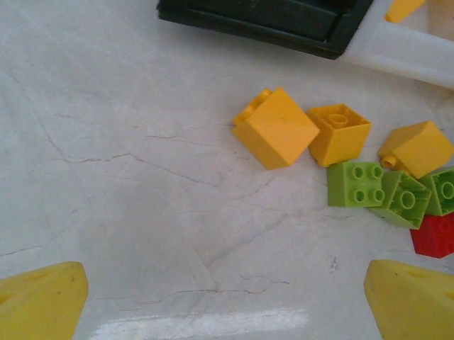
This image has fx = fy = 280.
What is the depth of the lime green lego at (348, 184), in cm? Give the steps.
Actual size ≈ 3.6 cm
Endpoints: (328, 184), (381, 184)
Size in pixels = 381 - 328 = 53 px
Depth = focal length × actual size / size in pixels = 280 × 3.6 / 53 = 19.0 cm
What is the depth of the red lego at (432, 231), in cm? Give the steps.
Actual size ≈ 3.1 cm
Endpoints: (432, 216), (432, 256)
Size in pixels = 256 - 216 = 40 px
Depth = focal length × actual size / size in pixels = 280 × 3.1 / 40 = 21.7 cm
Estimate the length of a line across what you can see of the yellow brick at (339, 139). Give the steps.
Actual size ≈ 4.3 cm
Endpoints: (338, 104), (341, 161)
Size in pixels = √((341 - 338)² + (161 - 104)²) = 57 px
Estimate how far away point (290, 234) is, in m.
0.196
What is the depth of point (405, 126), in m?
0.232
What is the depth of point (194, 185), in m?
0.181
